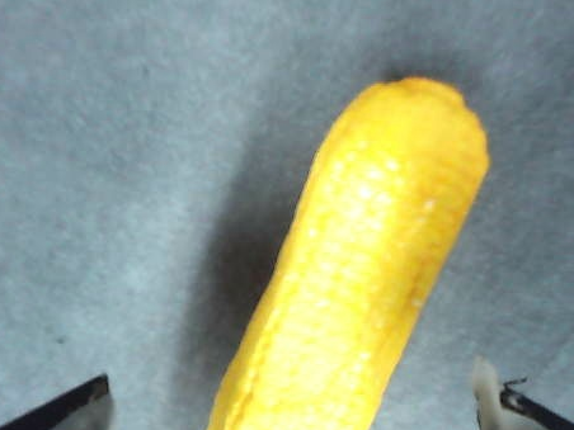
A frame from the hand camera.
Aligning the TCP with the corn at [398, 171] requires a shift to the right.
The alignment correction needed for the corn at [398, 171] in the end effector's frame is 2.3 cm right and 4.8 cm up.
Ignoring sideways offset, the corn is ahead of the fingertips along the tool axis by 1.6 cm.
